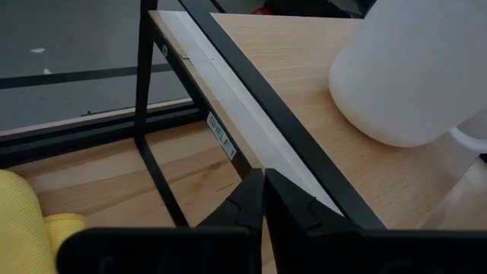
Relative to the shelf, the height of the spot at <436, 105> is 42 mm.
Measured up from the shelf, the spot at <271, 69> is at 0 mm.
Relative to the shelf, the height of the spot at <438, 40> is 68 mm.
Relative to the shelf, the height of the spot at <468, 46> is 73 mm.
